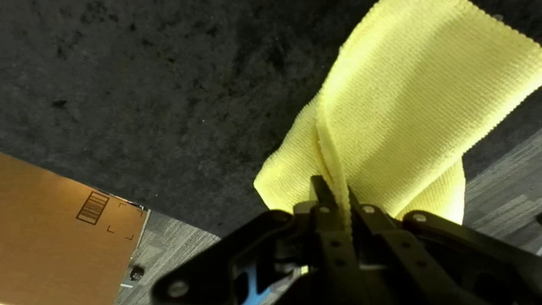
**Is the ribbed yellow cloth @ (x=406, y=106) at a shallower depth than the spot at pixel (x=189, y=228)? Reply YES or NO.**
YES

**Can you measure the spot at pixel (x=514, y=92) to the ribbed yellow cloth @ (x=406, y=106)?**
The distance is about 4.2 cm.

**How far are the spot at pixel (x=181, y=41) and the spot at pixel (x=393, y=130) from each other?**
About 11.8 cm apart.

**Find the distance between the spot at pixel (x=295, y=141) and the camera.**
The camera is 17.5 cm from the spot at pixel (x=295, y=141).

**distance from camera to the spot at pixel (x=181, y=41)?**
The depth is 16.3 cm.

